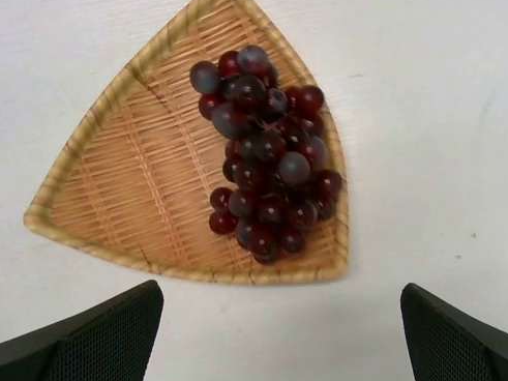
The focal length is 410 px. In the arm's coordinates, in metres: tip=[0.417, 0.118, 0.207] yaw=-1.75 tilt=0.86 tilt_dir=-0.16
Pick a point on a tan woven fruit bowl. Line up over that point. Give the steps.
Tan woven fruit bowl: pixel (121, 189)
Going straight down, the gripper lands at: (293, 262)
Gap right in the image ~ -0.133 m
Gap up in the image ~ 0.053 m
Image right, in the arm's axes = (cos(yaw), sin(yaw)) = (cos(-1.75), sin(-1.75)) = (-0.178, -0.984)
Image up, in the arm's axes = (-sin(yaw), cos(yaw)) = (0.984, -0.178)
Move = gap right * image right + gap up * image up = -0.133 * (-0.178, -0.984) + 0.053 * (0.984, -0.178) = (0.076, 0.121) m
Target = tip + move = (0.417, 0.118) + (0.076, 0.121) = (0.493, 0.239) m
Distance to move = sqrt(0.076**2 + 0.121**2) = 0.143 m
Lined up to begin with (within 0.02 m)? 0.143 >= 0.02, so no
